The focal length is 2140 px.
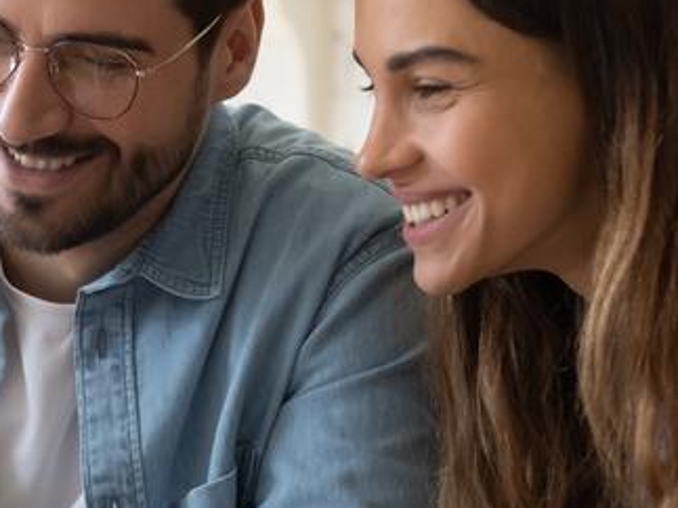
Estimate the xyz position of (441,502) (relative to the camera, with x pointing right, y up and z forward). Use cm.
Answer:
(6, -15, 132)

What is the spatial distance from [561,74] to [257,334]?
0.96ft

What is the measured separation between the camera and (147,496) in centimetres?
141

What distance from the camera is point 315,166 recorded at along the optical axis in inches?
59.8

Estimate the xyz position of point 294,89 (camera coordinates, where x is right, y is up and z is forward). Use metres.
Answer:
(-0.05, 0.20, 2.56)

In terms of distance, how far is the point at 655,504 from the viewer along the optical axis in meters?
1.22

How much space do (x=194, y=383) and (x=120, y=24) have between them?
243 mm

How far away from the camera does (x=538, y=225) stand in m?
1.25

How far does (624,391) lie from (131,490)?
1.18 ft

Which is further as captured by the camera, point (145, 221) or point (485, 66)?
point (145, 221)

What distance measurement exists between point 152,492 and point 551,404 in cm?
27

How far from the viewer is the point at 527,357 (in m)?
1.35

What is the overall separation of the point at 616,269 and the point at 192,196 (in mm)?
387

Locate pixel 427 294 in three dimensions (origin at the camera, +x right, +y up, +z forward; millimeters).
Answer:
(58, -27, 1420)

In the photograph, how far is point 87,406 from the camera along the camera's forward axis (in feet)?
4.70

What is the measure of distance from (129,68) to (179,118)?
6cm

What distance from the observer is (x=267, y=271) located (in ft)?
4.72

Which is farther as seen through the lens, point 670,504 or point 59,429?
point 59,429

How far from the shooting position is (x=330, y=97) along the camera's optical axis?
8.56 ft

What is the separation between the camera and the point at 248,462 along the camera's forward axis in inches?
55.2
